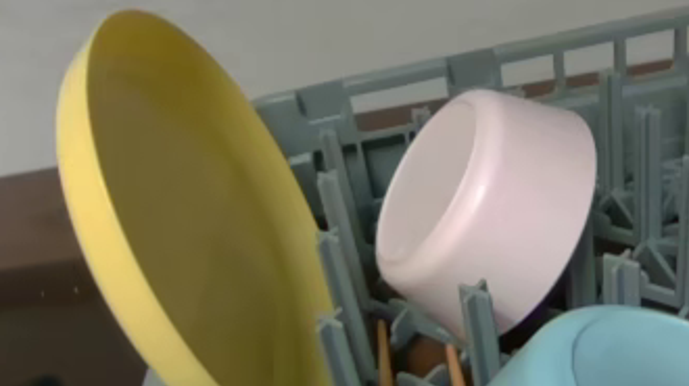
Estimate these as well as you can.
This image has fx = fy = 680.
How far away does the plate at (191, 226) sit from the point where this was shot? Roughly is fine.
11 in

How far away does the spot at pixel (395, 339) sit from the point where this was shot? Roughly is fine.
13 in

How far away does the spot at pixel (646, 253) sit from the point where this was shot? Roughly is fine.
13 in

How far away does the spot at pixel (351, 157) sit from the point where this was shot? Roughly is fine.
17 in

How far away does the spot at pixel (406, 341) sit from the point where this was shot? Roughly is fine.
13 in

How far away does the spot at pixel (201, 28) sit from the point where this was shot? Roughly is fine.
24 in

